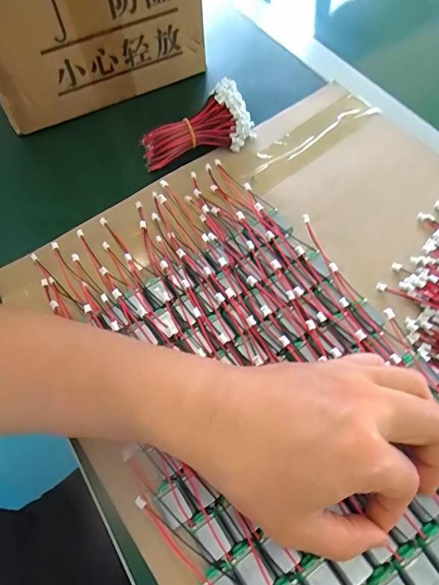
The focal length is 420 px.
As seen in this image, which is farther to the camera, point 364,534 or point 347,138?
point 347,138

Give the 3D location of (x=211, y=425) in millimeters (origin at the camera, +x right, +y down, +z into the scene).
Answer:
(-4, 65, 205)

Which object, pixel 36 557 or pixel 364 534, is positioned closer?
pixel 364 534

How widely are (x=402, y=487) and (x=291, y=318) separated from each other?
13.9 cm

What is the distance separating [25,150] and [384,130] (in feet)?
1.70

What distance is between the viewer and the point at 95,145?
28.31 inches

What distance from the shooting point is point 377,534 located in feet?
0.75

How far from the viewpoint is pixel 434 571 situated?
237 millimetres

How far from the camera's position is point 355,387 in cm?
21.3

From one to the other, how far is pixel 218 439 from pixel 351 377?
0.250 feet

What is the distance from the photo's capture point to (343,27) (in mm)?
1771

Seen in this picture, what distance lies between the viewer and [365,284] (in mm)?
346

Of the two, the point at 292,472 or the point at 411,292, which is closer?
the point at 292,472

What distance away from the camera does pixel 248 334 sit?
310mm

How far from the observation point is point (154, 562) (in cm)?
26.0

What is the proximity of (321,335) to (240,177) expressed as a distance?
0.18 metres

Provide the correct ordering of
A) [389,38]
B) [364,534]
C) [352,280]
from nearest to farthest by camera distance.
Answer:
[364,534], [352,280], [389,38]

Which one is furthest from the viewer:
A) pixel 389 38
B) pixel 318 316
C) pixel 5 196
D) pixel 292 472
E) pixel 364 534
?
pixel 389 38

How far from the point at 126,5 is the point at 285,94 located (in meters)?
0.19

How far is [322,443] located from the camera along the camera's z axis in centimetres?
19.3

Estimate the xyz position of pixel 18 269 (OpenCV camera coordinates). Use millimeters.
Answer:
(-173, -20, 364)

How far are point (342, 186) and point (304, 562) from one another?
0.995 feet

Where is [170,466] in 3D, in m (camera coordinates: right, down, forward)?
(-0.031, 0.111, 0.271)
